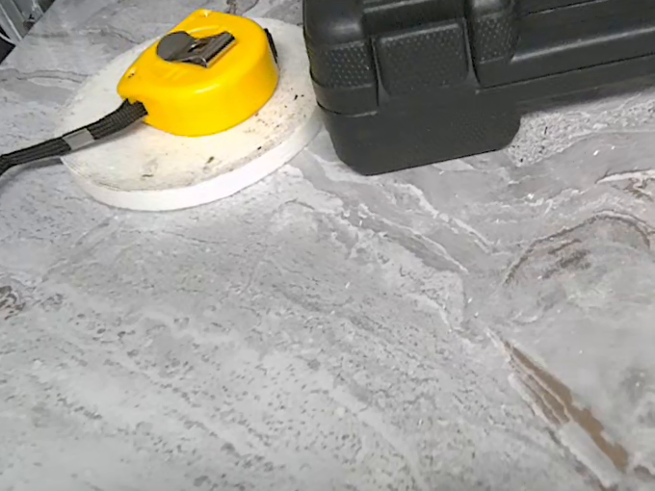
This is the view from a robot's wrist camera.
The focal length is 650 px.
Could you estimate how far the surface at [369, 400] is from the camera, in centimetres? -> about 18.3 cm
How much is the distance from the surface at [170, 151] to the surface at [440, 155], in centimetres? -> about 10.8 cm
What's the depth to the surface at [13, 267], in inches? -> about 10.2 in
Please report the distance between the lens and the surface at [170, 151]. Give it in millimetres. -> about 272 mm
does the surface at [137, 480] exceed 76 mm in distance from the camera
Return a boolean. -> true
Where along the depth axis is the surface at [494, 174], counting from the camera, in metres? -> about 0.231 m
